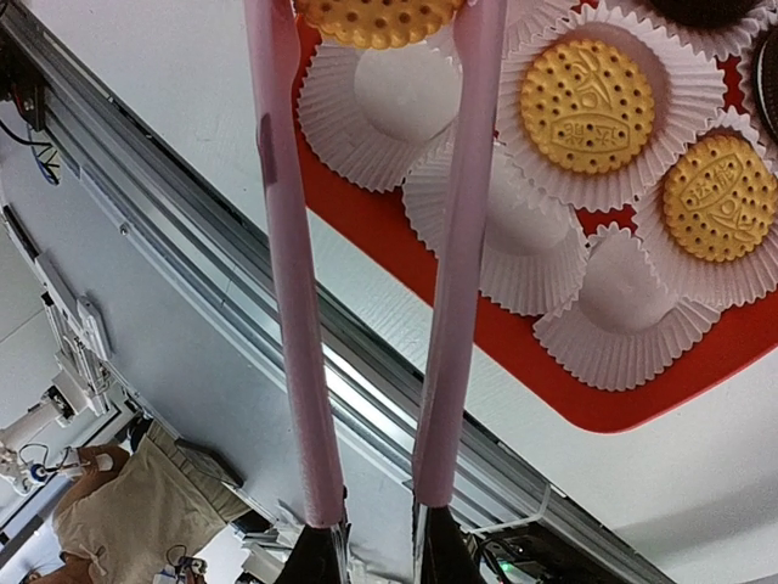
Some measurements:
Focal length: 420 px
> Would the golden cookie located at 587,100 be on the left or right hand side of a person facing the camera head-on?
left
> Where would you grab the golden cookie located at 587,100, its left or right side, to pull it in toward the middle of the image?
left
